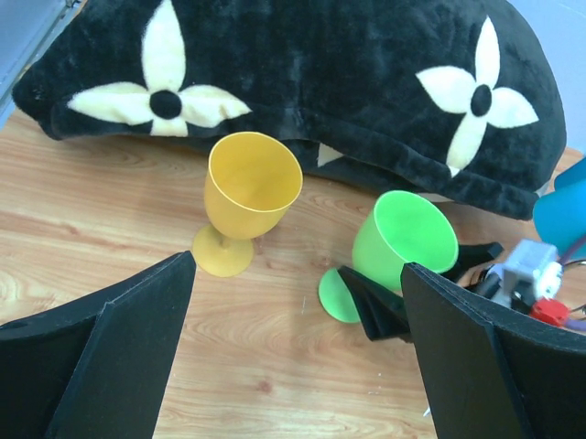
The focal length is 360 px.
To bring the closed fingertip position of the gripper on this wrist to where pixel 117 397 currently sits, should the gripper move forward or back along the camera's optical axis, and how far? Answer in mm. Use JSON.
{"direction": "back", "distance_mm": 59}

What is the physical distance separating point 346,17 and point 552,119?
29.7 cm

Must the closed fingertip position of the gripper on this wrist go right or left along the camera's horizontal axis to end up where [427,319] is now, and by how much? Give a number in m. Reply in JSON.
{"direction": "right", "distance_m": 0.044}

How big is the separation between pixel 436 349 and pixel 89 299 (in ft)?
0.335

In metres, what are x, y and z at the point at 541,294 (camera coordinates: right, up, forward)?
(0.174, -0.051, 0.253)

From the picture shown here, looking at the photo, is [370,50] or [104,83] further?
[370,50]

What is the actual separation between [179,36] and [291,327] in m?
0.333

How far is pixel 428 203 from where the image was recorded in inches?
13.65

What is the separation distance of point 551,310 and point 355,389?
241 millimetres

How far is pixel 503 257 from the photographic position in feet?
1.976

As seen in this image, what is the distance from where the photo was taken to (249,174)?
1.208 feet

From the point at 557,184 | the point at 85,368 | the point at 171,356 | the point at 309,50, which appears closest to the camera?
the point at 85,368

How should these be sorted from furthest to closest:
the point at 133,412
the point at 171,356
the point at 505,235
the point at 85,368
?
the point at 505,235 > the point at 171,356 > the point at 133,412 > the point at 85,368

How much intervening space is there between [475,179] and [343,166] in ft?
0.549

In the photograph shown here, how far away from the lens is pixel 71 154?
17.20 inches

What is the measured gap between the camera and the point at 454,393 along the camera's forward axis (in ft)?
0.323

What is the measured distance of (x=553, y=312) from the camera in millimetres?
243

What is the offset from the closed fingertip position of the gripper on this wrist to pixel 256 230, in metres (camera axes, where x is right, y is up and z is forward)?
(-0.037, 0.012, 0.174)

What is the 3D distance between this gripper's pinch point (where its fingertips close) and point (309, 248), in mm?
336

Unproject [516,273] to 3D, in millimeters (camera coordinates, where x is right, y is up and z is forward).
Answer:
(159, -37, 258)

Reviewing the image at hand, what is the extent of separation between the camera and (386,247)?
306 mm

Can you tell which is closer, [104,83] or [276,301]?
[104,83]

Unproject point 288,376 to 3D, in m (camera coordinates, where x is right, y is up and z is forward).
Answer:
(-0.011, -0.171, 0.396)

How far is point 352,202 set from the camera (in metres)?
0.550

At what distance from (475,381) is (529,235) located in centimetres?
68.8

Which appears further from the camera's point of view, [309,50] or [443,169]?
[443,169]

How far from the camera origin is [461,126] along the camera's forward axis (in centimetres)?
42.0
